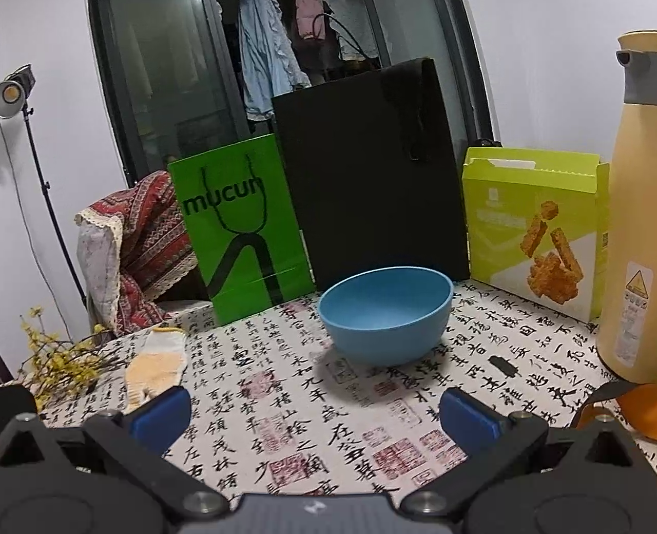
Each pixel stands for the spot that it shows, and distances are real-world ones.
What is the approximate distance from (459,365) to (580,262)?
7.32 inches

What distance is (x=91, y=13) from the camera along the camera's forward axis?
4.682 ft

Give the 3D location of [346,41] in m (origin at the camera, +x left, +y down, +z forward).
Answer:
(-0.149, -1.772, 2.625)

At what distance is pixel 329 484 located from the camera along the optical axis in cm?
26.9

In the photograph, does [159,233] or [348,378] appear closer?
[348,378]

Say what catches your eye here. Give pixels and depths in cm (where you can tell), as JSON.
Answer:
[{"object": "lime snack box", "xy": [534, 227], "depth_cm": 41.6}, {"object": "black bag", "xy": [367, 176], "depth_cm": 54.7}, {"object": "blue bowl", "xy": [386, 320]}, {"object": "green paper bag", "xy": [242, 230], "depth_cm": 57.9}]

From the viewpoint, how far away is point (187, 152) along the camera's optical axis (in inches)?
74.74

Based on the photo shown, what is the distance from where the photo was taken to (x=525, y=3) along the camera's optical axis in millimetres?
1888

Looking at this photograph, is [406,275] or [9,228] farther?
[9,228]

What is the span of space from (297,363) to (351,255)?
0.22 meters

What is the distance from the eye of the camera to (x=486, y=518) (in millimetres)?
46

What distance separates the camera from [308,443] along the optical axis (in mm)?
319

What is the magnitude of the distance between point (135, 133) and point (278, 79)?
1.10 meters

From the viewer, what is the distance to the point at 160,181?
3.504 ft

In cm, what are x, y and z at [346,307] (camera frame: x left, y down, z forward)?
(-2.1, 4.9, 46.1)

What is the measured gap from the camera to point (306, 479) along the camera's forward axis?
278mm

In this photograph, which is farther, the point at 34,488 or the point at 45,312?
the point at 45,312

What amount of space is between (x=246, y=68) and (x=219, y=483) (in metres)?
2.66
